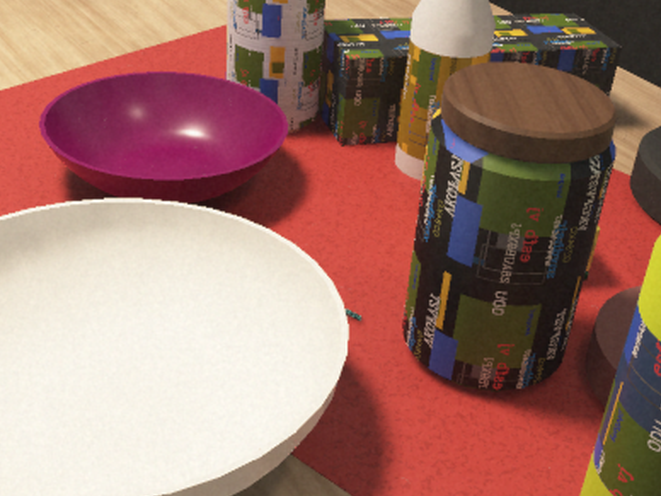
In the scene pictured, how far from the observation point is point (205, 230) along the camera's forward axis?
19.51 inches

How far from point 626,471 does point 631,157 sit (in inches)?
15.50

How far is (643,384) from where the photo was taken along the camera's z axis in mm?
338

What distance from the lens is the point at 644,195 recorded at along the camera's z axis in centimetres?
62.5

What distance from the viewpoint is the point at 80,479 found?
405 millimetres

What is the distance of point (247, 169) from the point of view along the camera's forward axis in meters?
0.566

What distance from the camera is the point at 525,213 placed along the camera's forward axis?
1.344 ft

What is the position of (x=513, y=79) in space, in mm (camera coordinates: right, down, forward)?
(85, -78, 438)

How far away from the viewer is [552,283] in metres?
0.434

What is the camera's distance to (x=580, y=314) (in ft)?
1.742

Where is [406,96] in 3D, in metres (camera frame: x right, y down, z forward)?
(0.050, -0.100, 0.630)

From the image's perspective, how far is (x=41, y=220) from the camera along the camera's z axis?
19.01 inches

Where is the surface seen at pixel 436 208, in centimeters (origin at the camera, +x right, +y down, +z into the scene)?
(4.9, -1.8, 43.5)

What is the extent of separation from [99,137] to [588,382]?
1.142 feet
